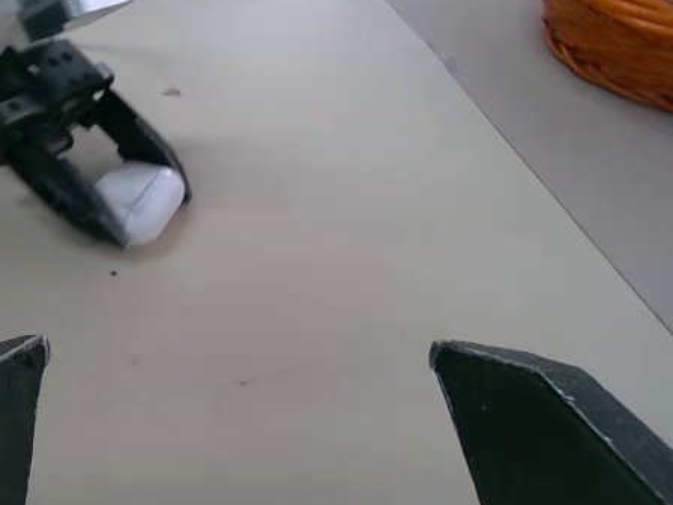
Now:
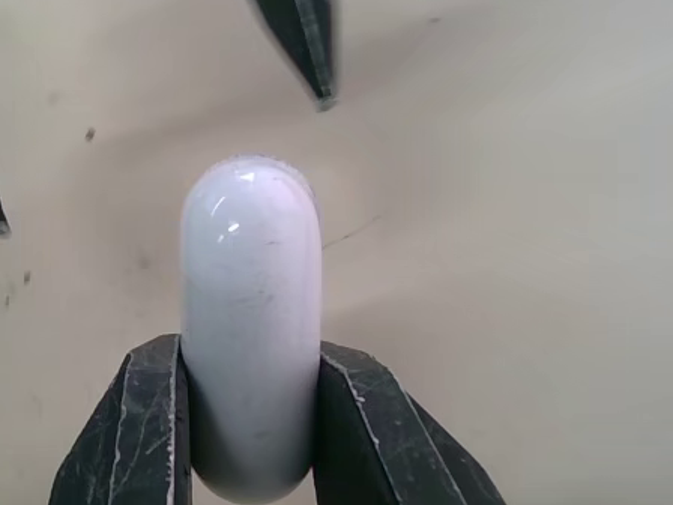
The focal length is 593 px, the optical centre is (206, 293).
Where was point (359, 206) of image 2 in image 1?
[284, 352]
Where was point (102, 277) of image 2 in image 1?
[100, 359]
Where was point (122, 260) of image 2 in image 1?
[117, 351]
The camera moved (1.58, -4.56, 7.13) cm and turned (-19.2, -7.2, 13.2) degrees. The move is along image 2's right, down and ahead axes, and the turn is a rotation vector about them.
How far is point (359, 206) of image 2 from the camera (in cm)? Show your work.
Same point in image 1: (284, 352)
Lens distortion: small
Without the rotation = (284, 352) rotated by (19.2, 7.2, -13.2) degrees = (353, 121)
Disparity in y = 121 - 206 = -85 px
Pixels from centre = 121 - 293 = -172 px
Depth = (focal length × move down - pixels from centre × move ahead) / disparity = (593 × (-4.56) - (-172) × 7.13) / (-85) = (-2704.08 - (-1226.36)) / (-85) = -1477.72 / (-85) = 17.4 cm
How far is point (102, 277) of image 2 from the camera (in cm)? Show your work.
Same point in image 1: (100, 359)
Lens distortion: small
Without the rotation = (100, 359) rotated by (19.2, 7.2, -13.2) degrees = (169, 174)
Disparity in y = 174 - 277 = -103 px
Pixels from centre = 174 - 293 = -119 px
Depth = (focal length × move down - pixels from centre × move ahead) / disparity = (593 × (-4.56) - (-119) × 7.13) / (-103) = (-2704.08 - (-848.47)) / (-103) = -1855.61 / (-103) = 18.0 cm
